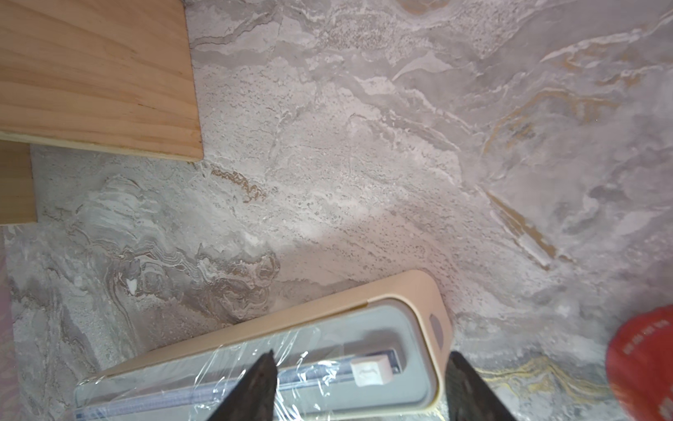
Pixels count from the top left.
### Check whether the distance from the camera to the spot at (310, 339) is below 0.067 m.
no

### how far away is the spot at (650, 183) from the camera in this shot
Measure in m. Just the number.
0.127

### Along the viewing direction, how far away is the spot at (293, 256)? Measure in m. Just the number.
0.234

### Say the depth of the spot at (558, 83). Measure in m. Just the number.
0.144

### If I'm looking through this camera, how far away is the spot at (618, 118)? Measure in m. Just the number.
0.132

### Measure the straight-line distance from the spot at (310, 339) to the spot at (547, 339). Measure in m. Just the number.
0.135

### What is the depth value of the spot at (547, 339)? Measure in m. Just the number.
0.150

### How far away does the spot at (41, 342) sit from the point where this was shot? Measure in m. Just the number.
0.472

